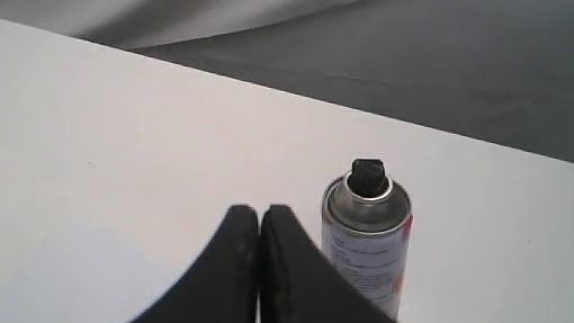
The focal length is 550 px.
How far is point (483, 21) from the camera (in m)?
0.91
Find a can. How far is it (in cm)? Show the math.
Position in the image: (370, 248)
Opposite edges: (322, 228), (407, 242)
Span in pixels = sqrt((407 - 322)^2 + (242 - 228)^2) = 86 px
True span: about 5.7 cm
Depth = focal length * true span / span in pixels = 550 * 5.7 / 86 = 36.5 cm
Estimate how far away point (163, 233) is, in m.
0.56
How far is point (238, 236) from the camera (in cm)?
10.9
